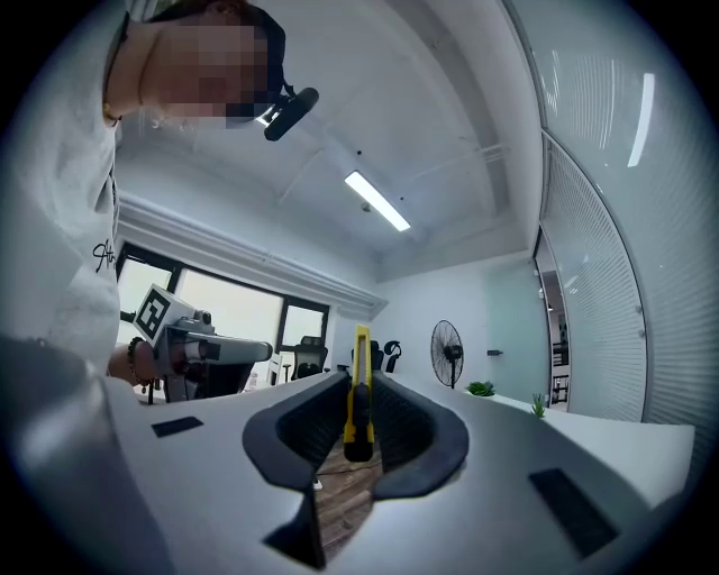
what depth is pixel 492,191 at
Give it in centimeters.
About 204.1cm

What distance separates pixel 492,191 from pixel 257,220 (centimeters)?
About 370.9cm

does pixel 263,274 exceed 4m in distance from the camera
No

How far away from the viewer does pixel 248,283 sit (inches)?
About 95.8in

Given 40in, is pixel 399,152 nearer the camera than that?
No

